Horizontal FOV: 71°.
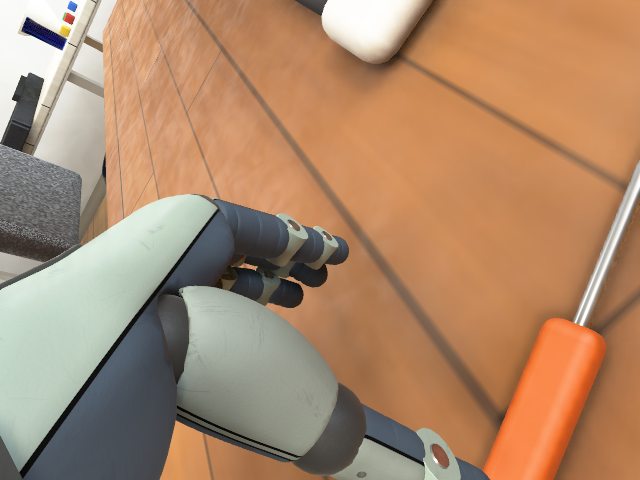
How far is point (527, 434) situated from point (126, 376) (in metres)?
0.13

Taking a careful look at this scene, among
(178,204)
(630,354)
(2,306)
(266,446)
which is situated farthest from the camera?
(630,354)

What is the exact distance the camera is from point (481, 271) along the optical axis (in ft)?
0.62

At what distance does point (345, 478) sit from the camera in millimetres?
96

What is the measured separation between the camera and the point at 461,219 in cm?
20.3

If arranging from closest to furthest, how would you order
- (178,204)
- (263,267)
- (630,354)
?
(178,204) → (630,354) → (263,267)

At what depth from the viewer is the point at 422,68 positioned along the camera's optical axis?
0.25 metres

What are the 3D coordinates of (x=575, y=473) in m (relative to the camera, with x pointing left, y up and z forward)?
(-0.080, -0.073, 0.142)

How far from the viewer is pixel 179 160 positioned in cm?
52.5

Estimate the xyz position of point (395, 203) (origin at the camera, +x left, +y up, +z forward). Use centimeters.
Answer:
(-4.0, 1.9, 23.8)

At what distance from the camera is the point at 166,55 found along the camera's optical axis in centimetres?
73.6

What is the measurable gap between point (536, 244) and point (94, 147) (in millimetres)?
4535

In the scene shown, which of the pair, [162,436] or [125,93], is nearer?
[162,436]

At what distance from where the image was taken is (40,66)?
3.58m

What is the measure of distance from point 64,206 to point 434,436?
1.39 m

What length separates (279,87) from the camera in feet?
1.26

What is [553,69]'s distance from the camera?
0.19m

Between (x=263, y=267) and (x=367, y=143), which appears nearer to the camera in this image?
(x=263, y=267)

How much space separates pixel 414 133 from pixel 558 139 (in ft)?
0.26

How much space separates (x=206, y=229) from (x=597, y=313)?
13.0 cm

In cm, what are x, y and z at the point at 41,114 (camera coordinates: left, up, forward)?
(147.3, 66.4, 239.0)
